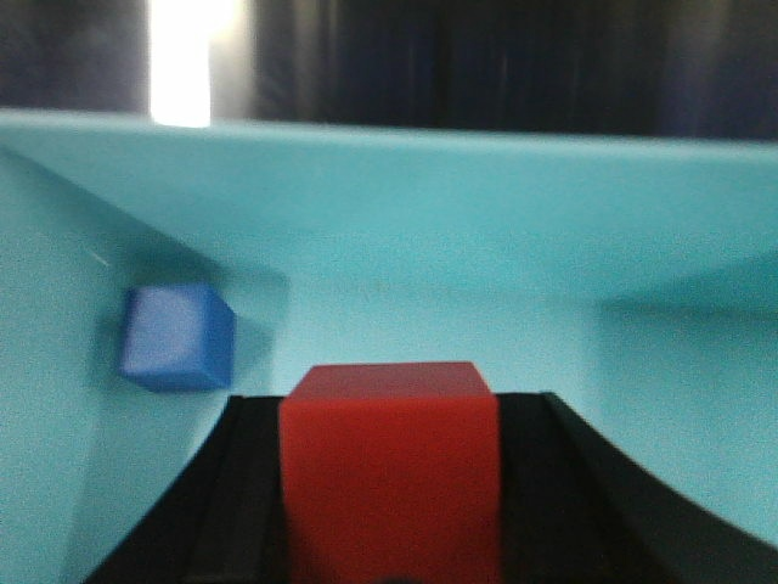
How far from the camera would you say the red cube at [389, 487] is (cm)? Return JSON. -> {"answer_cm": 8.7}
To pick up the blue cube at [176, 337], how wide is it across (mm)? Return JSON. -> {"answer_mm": 42}
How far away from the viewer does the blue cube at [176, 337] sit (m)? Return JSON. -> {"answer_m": 0.227}
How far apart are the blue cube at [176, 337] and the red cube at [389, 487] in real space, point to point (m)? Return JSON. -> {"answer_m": 0.161}
